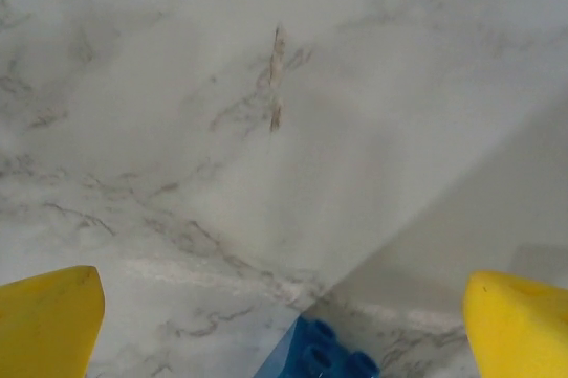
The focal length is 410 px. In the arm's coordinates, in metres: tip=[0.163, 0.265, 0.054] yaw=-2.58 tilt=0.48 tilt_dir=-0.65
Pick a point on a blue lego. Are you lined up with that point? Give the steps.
Blue lego: pixel (309, 353)
Going straight down, the gripper lands at: (307, 244)
Error right in the picture ≈ 0.003 m
Error up in the picture ≈ -0.025 m
Picture right, in the arm's axes = (cos(yaw), sin(yaw)) = (cos(-2.58), sin(-2.58)) = (-0.846, -0.533)
Picture up, in the arm's axes = (-sin(yaw), cos(yaw)) = (0.533, -0.846)
Move = error right × picture right + error up × picture up = 0.003 × (-0.846, -0.533) + (-0.025) × (0.533, -0.846) = (-0.016, 0.020) m
Target = tip + move = (0.163, 0.265) + (-0.016, 0.020) = (0.147, 0.285) m
Distance to move = √((-0.016)² + 0.020²) = 0.026 m
Lined up (within 0.02 m)? 0.026 ≥ 0.02, so no
